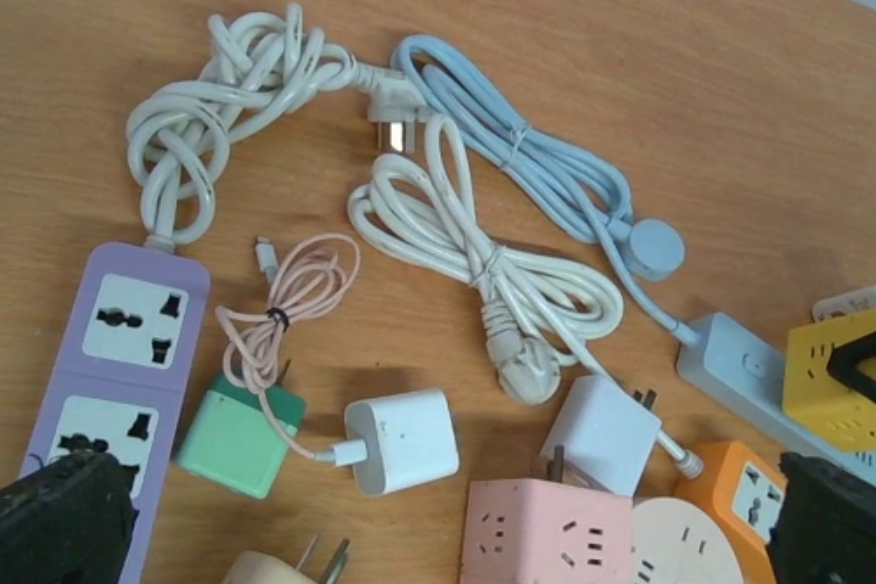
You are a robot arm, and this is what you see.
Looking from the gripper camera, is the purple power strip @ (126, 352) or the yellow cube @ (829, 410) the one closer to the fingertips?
the purple power strip

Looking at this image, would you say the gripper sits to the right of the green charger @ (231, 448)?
yes

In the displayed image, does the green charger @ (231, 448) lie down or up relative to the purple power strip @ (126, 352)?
down

